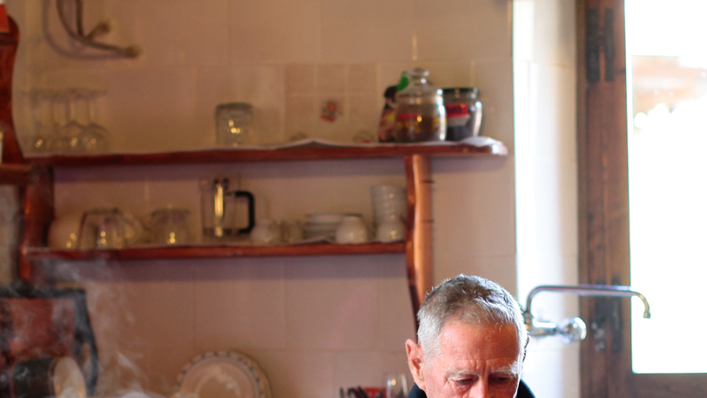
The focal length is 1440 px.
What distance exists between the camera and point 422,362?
267 cm

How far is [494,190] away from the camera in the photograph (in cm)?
409

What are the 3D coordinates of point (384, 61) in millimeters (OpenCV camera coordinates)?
(90, -396, 4195)

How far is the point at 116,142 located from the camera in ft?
14.5

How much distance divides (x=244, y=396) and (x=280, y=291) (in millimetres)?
328

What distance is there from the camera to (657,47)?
4.40m

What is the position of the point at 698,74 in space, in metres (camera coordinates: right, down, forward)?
(1.04, -0.38, 4.37)

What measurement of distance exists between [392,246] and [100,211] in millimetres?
908

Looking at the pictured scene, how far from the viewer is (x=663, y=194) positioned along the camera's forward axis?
4.37 m

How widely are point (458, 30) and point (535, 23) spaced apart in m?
0.26

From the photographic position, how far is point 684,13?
4.39m

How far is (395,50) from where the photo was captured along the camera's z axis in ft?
13.7

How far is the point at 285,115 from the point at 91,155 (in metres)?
0.57

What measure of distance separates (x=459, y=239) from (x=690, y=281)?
30.7 inches

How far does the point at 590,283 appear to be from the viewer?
4.39 m

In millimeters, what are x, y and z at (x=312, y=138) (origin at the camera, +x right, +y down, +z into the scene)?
(-116, -169, 4096)

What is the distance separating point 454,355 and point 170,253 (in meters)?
1.72

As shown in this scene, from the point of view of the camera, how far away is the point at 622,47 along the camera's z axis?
173 inches
